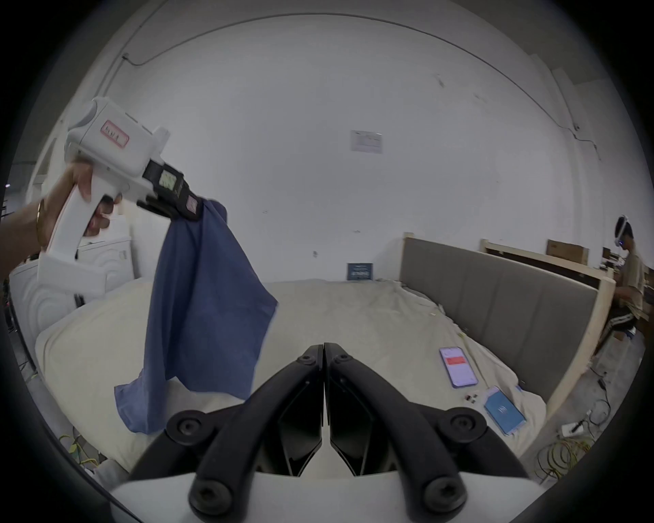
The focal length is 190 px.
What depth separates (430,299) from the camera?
0.85 metres

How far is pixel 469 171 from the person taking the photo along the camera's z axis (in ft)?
3.99

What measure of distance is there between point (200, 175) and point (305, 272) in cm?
101.2

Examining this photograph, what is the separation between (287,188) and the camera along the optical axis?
1.16 meters

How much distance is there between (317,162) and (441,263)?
0.94m

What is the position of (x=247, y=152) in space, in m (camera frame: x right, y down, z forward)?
(-0.529, -0.722, 1.078)

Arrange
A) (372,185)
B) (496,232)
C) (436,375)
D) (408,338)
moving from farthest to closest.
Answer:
(496,232)
(372,185)
(408,338)
(436,375)

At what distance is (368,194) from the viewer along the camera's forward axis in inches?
47.58

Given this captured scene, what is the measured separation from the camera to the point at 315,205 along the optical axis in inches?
47.11

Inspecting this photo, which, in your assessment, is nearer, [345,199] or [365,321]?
[365,321]

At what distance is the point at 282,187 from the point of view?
1154 millimetres

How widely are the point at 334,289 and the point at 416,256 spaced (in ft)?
1.66

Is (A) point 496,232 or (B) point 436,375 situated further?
(A) point 496,232

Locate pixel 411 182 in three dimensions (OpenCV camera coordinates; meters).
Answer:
(0.591, -0.561, 1.209)

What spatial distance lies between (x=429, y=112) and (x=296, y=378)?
1796 millimetres

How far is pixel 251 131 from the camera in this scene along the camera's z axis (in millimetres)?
1045

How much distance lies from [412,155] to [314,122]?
28.42 inches

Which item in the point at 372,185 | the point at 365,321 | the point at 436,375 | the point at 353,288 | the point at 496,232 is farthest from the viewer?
the point at 496,232

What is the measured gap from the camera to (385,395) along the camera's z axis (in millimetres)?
58

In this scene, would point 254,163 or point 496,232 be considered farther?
point 496,232

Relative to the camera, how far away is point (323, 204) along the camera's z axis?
3.941 ft

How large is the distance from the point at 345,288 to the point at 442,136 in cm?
140.9

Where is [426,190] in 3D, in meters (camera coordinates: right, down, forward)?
(0.719, -0.518, 1.231)
